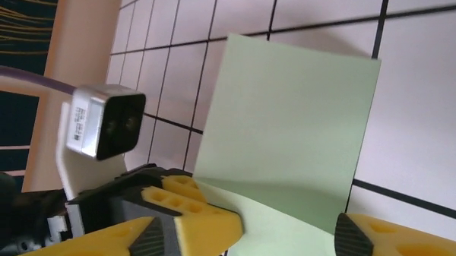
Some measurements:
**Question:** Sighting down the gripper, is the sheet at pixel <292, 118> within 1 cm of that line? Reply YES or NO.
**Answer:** NO

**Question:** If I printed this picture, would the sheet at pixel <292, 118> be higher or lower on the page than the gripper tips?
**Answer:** higher

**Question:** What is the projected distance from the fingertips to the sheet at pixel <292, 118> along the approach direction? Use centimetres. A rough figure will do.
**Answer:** ~10 cm

